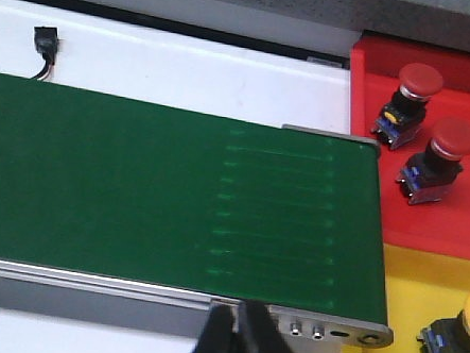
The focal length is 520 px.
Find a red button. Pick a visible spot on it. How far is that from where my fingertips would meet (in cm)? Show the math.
Where the fingertips would meet: pixel (248, 345), depth ≈ 11.7 cm
Red button: pixel (419, 78), depth ≈ 44.5 cm
Forward = object depth - fingertip depth = 44.5 - 11.7 = 32.8 cm
Right of the fingertips ≈ 15.3 cm
Down from the fingertips ≈ -13.6 cm
Straight-line distance = sqrt(forward^2 + right^2 + down^2) = sqrt(32.8^2 + 15.3^2 + (-13.6)^2) = 38.7 cm
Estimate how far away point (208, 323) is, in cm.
10.2
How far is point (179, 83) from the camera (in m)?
0.514
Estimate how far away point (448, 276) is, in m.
0.410
